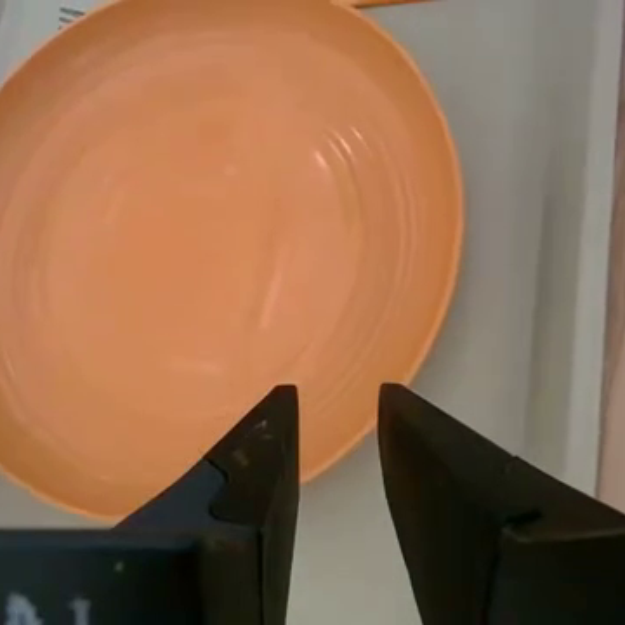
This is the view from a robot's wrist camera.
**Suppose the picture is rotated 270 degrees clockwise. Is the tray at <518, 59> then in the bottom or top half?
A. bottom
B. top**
B

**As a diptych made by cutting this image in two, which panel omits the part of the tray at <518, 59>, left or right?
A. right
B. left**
B

